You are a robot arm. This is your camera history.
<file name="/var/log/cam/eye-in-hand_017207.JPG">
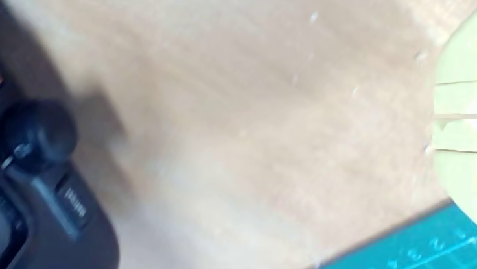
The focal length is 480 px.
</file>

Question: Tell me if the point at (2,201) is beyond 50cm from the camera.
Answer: no

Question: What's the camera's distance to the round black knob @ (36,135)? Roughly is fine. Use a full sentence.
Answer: From the lens, the round black knob @ (36,135) is about 23cm away.

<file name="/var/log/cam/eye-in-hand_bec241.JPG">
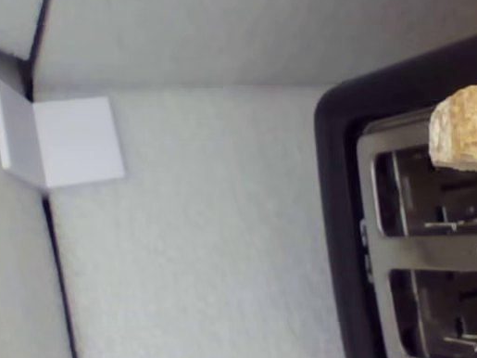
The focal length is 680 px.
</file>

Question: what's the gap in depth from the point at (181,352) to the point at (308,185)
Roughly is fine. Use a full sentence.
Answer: The range offset of the point at (308,185) beyond the point at (181,352) is 11cm.

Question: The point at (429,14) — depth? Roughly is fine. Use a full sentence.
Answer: The distance between the lens and the point at (429,14) is 64cm.

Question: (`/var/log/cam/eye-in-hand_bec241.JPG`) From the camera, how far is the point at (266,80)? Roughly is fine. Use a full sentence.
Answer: The distance from the camera to the point at (266,80) is 66cm.

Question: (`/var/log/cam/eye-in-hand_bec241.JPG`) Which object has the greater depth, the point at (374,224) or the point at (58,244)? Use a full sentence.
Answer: Measured from the camera, the farther of the point at (374,224) and the point at (58,244) is the point at (58,244).

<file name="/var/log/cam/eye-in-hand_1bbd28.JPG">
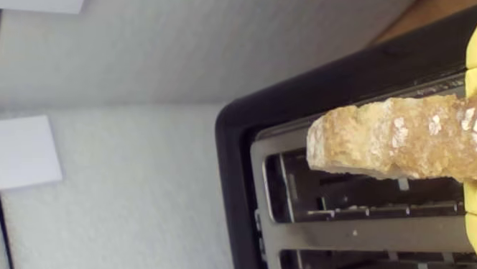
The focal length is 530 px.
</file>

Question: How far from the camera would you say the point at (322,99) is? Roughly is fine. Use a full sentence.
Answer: In this image, the depth of the point at (322,99) is roughly 40cm.

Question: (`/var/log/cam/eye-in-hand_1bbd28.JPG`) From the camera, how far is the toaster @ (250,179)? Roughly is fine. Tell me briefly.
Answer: The depth of the toaster @ (250,179) is 46cm.

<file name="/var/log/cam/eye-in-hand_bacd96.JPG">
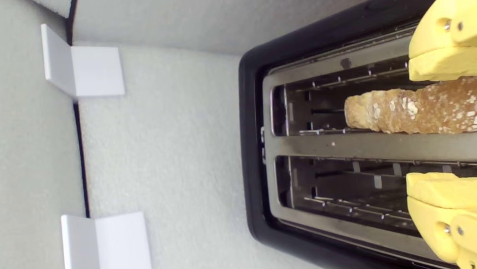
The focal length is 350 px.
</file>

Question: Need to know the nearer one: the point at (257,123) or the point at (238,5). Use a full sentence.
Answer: Looking at the point at (257,123) and the point at (238,5), what sits nearer the lens is the point at (257,123).

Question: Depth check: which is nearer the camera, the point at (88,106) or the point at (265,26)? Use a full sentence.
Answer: Of the point at (88,106) and the point at (265,26), the lower depth value goes to the point at (88,106).

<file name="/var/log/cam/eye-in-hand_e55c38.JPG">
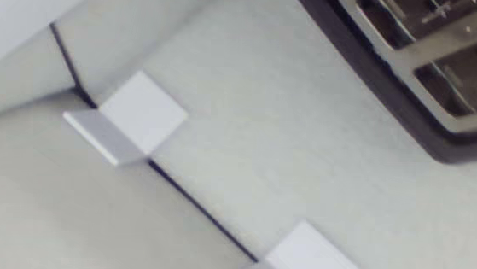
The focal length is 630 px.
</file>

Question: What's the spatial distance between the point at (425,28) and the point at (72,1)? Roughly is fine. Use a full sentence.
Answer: The point at (425,28) and the point at (72,1) sit about 29cm from each other.

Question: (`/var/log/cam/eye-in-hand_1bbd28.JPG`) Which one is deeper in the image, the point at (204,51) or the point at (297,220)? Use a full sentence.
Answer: Checking the point at (297,220) against the point at (204,51), the farther from the camera turns out to be the point at (204,51).

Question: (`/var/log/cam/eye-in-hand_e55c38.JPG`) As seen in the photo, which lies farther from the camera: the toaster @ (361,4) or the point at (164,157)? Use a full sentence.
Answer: As for the toaster @ (361,4) and the point at (164,157), the farther away is the point at (164,157).

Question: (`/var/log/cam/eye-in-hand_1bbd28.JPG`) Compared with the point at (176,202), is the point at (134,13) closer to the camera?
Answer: yes

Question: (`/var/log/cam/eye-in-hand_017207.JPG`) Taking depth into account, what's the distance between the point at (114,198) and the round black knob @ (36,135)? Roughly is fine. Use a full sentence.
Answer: Going straight from the point at (114,198) to the round black knob @ (36,135) covers 12cm.

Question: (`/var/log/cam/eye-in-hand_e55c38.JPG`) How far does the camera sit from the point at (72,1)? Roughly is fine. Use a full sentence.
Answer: From the look of it, the point at (72,1) is 54cm from the camera.

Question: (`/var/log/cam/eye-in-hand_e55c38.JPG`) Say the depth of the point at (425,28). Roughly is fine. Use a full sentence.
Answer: The picture puts the point at (425,28) at a depth of 52cm.

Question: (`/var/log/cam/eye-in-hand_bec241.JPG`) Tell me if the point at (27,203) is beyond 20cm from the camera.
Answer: yes

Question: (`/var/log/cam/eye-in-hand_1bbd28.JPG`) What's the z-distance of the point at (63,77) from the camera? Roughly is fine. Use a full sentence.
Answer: From the look of it, the point at (63,77) is 53cm from the camera.

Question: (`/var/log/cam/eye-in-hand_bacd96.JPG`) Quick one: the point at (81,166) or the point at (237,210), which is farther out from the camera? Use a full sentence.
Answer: Of the point at (237,210) and the point at (81,166), the one sitting further away is the point at (237,210).

